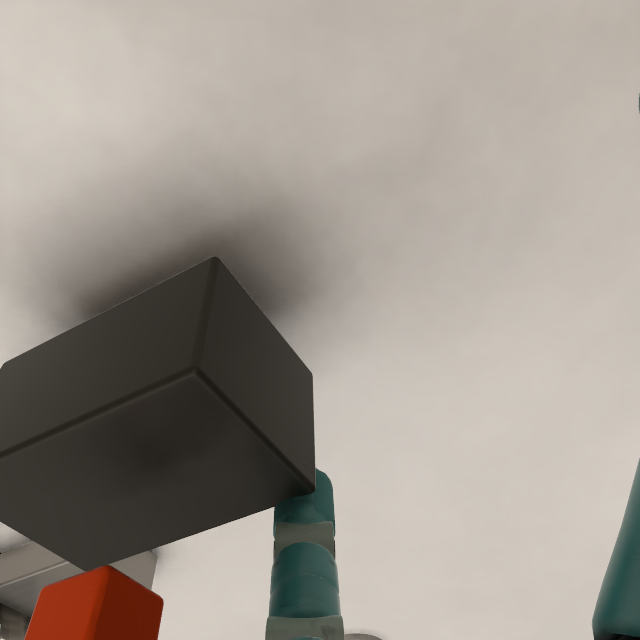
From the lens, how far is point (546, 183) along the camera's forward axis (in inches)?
7.61

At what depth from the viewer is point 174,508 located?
0.575 ft

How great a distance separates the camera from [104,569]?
0.136 m

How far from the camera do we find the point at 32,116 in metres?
0.174

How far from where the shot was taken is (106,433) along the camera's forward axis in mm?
152

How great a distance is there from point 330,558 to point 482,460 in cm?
15.3

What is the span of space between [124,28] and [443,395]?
18.3 cm

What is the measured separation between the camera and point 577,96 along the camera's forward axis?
0.575 ft

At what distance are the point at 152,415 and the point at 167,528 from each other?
5.3 centimetres

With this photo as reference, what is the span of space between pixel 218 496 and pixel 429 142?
12.5cm

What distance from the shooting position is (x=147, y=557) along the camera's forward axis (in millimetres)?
328

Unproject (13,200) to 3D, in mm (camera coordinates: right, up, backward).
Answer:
(-100, 39, -192)

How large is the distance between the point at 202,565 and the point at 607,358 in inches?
9.79

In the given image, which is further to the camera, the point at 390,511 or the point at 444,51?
the point at 390,511

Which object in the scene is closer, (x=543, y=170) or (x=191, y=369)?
(x=191, y=369)

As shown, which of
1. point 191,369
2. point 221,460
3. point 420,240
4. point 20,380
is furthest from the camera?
point 420,240

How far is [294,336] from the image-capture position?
0.233 metres

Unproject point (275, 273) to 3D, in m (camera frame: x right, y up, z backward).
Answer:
(-0.016, 0.017, -0.213)

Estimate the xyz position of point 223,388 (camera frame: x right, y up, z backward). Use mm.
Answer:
(-24, -17, -147)

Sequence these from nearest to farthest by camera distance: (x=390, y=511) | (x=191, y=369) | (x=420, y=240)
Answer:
(x=191, y=369)
(x=420, y=240)
(x=390, y=511)

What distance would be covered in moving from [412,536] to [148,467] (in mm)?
212

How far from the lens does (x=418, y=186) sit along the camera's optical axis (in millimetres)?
193

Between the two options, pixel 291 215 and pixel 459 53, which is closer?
pixel 459 53
